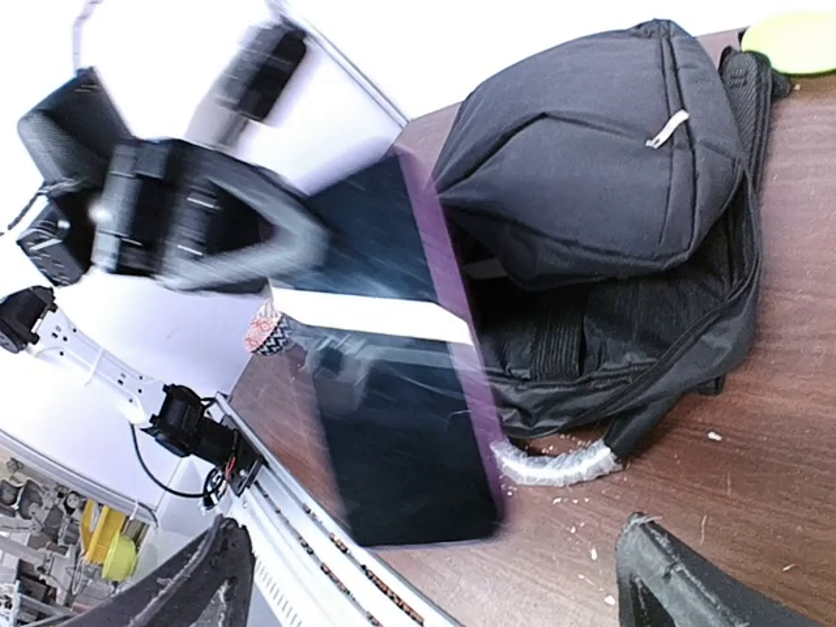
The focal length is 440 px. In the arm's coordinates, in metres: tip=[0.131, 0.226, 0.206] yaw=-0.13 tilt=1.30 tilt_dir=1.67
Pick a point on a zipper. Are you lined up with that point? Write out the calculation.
Zipper: pixel (681, 116)
Spot straight below the gripper: (647, 593)
Error right in the picture ~ 0.142 m
Error up in the picture ~ 0.215 m
Picture right, in the arm's axes = (cos(yaw), sin(yaw)) = (cos(-0.13), sin(-0.13)) = (0.992, -0.130)
Picture up, in the arm's axes = (-sin(yaw), cos(yaw)) = (0.130, 0.992)
Move = error right * picture right + error up * picture up = 0.142 * (0.992, -0.130) + 0.215 * (0.130, 0.992) = (0.169, 0.195) m
Target = tip + move = (0.131, 0.226) + (0.169, 0.195) = (0.300, 0.421) m
Length of the move = sqrt(0.169**2 + 0.195**2) = 0.258 m
Lined up (within 0.02 m)? 0.258 >= 0.02, so no
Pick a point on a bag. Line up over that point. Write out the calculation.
Bag: pixel (643, 231)
Spot straight below the gripper: (647, 593)
Error right in the picture ~ 0.077 m
Error up in the picture ~ 0.137 m
Picture right, in the arm's axes = (cos(yaw), sin(yaw)) = (cos(-0.13), sin(-0.13)) = (0.992, -0.130)
Picture up, in the arm's axes = (-sin(yaw), cos(yaw)) = (0.130, 0.992)
Move = error right * picture right + error up * picture up = 0.077 * (0.992, -0.130) + 0.137 * (0.130, 0.992) = (0.094, 0.126) m
Target = tip + move = (0.131, 0.226) + (0.094, 0.126) = (0.225, 0.352) m
Length of the move = sqrt(0.094**2 + 0.126**2) = 0.157 m
Lined up already (within 0.02 m)? 0.157 >= 0.02, so no
